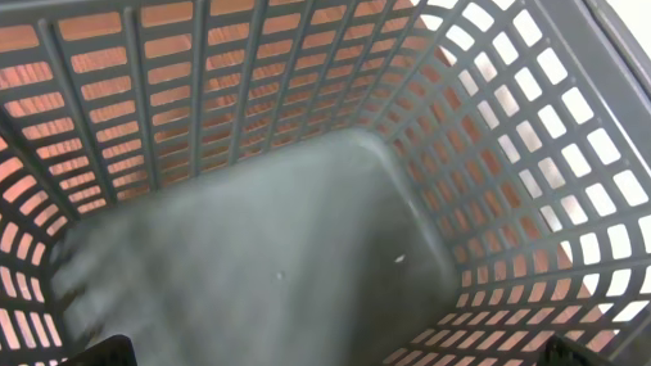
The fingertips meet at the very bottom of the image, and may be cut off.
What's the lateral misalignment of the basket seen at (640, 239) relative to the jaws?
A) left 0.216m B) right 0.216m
B)
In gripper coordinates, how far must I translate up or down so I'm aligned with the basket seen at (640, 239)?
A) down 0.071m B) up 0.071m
A)
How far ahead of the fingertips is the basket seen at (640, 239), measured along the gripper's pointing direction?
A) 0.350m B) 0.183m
B)
